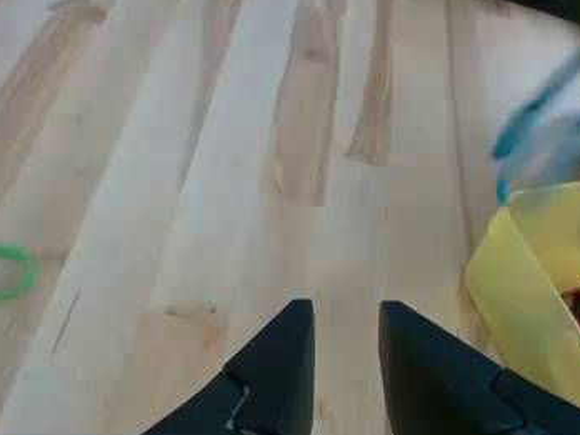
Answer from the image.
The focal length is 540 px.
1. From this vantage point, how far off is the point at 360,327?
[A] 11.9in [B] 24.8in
[A]
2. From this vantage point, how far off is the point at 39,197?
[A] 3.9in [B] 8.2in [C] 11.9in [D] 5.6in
[C]
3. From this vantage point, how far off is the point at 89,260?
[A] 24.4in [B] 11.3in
[B]
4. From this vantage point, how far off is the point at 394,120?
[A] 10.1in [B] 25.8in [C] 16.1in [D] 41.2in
[C]
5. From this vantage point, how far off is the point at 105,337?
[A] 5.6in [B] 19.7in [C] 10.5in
[C]
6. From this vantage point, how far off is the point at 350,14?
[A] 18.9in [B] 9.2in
[A]
